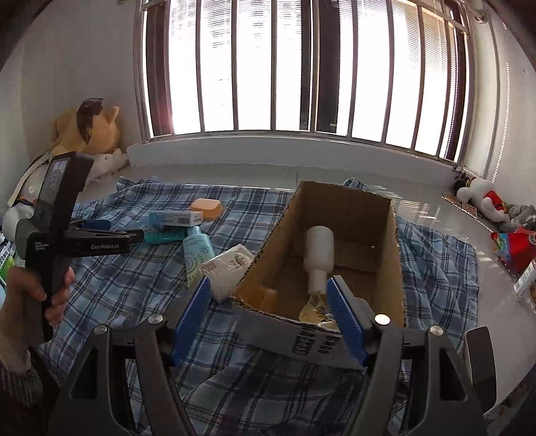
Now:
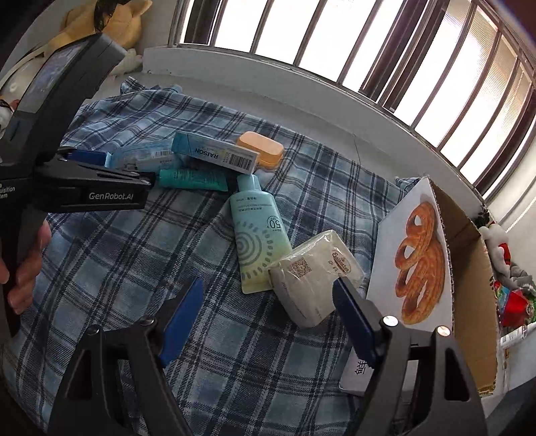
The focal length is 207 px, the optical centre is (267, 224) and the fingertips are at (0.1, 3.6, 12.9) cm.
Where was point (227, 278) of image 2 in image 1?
[180, 282]
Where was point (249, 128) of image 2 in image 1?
[202, 195]
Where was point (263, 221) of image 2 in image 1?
[197, 249]
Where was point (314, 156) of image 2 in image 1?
[248, 199]
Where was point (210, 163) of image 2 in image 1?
[173, 225]
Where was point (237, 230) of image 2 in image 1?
[184, 257]
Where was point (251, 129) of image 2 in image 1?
[203, 195]
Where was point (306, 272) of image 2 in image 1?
[213, 268]
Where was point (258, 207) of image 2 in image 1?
[195, 242]
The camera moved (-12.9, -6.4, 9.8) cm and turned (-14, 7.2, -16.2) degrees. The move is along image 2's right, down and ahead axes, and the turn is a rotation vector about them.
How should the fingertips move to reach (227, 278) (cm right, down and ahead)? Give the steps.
In image 1: (180, 282)
Lens distortion: too large to triangulate
Depth by eye ≈ 15.0 cm
Right of the camera ≈ -3.0 cm
Down from the camera ≈ 4.1 cm
From the fingertips = (right, down, depth) - fingertips = (-3.0, 4.1, 15.0) - (0.1, 3.6, 12.9) = (-3.1, 0.5, 2.1) cm
Is that point where the fingertips would close? no
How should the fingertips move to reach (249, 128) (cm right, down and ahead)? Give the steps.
In image 1: (202, 195)
Lens distortion: small
With the camera's turn undone = (202, 195) rotated by (14, -7.2, 16.2) degrees = (186, 114)
Shift in x = 186 - 249 = -63 px
Pixels from centre = 186 - 267 = -81 px
Depth = (focal length · move right - pixels from centre · move ahead) / shift = (207 · (-12.9) - (-81) · 9.8) / (-63) = (-2670.3 - (-793.8)) / (-63) = -1876.5 / (-63) = 29.8 cm
Right of the camera ≈ -2.8 cm
Down from the camera ≈ -14.9 cm
From the fingertips = (right, down, depth) - fingertips = (-2.8, -14.9, 29.8) - (0.1, 3.6, 12.9) = (-2.9, -18.5, 16.9) cm
Is that point where the fingertips would close? no
